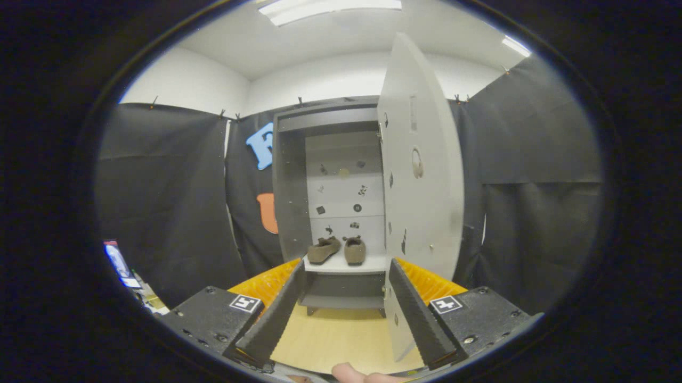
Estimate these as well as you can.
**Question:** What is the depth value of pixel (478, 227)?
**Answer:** The camera is separated from pixel (478, 227) by 35.2 in.

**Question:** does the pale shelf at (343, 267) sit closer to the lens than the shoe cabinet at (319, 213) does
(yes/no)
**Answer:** yes

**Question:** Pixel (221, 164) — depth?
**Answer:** Measured from the camera, pixel (221, 164) is 41.5 in away.

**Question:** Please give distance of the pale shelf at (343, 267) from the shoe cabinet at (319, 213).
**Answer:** The straight-line distance between the pale shelf at (343, 267) and the shoe cabinet at (319, 213) is 12.8 in.

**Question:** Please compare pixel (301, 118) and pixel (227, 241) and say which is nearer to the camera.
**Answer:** Looking at pixel (301, 118) and pixel (227, 241), what sits nearer the lens is pixel (301, 118).

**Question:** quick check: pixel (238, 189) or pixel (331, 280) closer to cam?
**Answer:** Of pixel (238, 189) and pixel (331, 280), nearest the camera position is pixel (331, 280).

